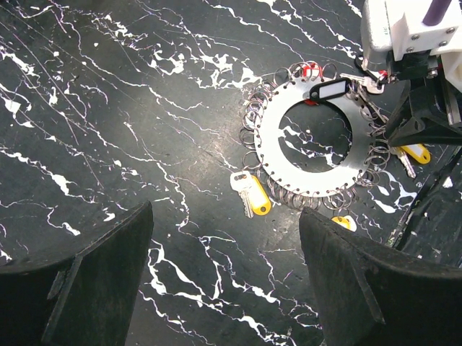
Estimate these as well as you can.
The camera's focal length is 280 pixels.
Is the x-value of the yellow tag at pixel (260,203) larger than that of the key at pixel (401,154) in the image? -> No
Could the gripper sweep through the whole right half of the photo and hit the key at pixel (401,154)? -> Yes
